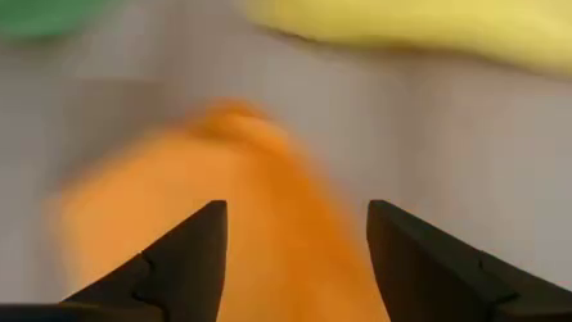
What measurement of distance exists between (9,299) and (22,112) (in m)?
0.098

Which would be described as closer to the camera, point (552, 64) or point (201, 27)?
point (552, 64)

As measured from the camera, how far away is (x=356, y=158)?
0.194 m

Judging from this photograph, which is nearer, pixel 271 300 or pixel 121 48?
pixel 271 300

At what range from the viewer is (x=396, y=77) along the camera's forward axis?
19.7 cm

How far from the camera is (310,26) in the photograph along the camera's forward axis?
0.194 metres

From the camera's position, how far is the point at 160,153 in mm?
201

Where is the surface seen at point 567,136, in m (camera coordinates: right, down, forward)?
(0.121, -0.011, 0.185)

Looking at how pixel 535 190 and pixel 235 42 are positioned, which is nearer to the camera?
pixel 535 190

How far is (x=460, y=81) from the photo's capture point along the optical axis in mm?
193

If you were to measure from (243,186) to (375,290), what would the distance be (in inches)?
2.83

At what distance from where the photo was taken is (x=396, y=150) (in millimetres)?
192

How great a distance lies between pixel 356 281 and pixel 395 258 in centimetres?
9.4

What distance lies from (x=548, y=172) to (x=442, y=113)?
5.0 centimetres

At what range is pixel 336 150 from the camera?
196mm

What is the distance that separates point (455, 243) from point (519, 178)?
0.123m

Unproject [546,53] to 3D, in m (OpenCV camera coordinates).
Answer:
(0.110, -0.046, 0.179)

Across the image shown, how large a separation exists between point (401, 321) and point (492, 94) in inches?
5.43

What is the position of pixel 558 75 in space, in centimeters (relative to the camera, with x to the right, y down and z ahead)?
(12.1, -3.8, 18.9)

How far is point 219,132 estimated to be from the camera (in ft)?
0.652

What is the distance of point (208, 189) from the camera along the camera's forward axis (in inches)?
7.50
